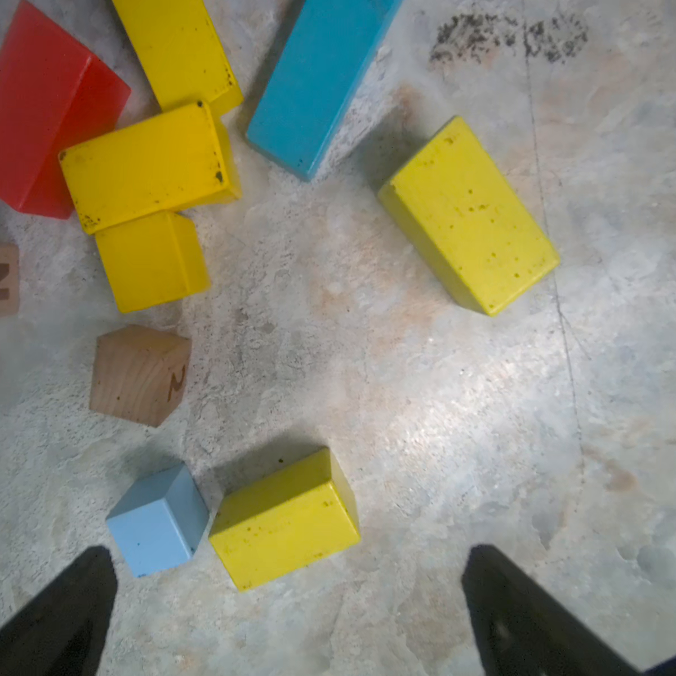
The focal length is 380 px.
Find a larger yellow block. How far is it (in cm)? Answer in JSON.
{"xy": [169, 26], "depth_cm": 13.5}
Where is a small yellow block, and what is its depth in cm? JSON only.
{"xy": [161, 165], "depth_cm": 13.2}
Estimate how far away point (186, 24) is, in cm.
13.5
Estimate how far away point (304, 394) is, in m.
0.174
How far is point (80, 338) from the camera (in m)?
0.177
